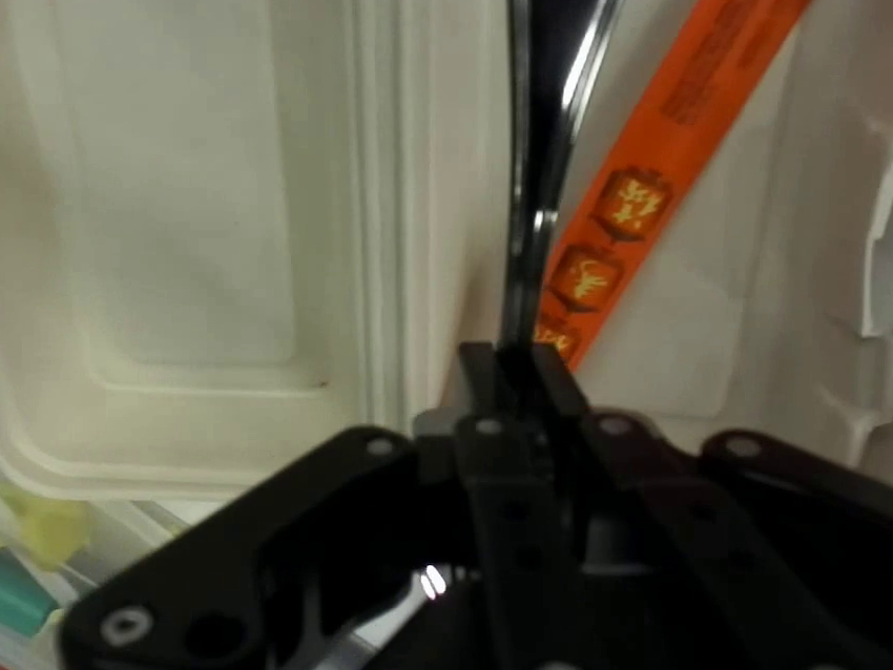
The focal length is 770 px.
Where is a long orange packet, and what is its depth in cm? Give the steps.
Location: (687, 114)
Endpoints: (637, 105), (714, 154)
Size in pixels = sqrt((714 - 637)**2 + (154 - 105)**2) = 91 px
Actual size ~ 2.8 cm
Distance from the camera = focal length * actual size / size in pixels = 770 * 2.8 / 91 = 23.7 cm
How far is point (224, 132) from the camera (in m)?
0.286
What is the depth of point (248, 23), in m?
0.267
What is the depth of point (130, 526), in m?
0.374
